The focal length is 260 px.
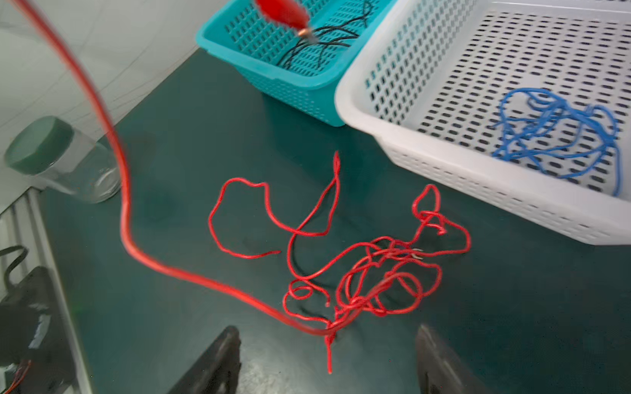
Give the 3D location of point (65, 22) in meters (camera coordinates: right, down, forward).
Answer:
(-0.432, -0.283, 0.462)

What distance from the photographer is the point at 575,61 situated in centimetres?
26.9

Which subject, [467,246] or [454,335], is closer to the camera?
[454,335]

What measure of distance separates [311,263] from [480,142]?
0.710 feet

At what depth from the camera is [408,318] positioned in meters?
0.222

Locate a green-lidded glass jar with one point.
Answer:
[63,158]

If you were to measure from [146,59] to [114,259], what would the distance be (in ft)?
1.356

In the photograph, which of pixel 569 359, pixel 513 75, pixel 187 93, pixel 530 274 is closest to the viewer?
pixel 569 359

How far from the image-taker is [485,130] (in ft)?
0.872

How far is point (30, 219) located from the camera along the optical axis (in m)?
0.486

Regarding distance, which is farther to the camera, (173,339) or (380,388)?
(173,339)

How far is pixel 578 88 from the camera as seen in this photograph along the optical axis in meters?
0.252

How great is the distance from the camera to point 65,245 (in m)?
0.422

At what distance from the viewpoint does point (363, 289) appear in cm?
24.5

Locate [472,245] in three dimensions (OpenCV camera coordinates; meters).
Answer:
(0.144, 0.042, 0.229)

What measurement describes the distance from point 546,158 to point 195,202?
16.34 inches

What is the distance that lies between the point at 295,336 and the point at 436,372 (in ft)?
0.640

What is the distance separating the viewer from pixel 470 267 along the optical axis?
0.729ft
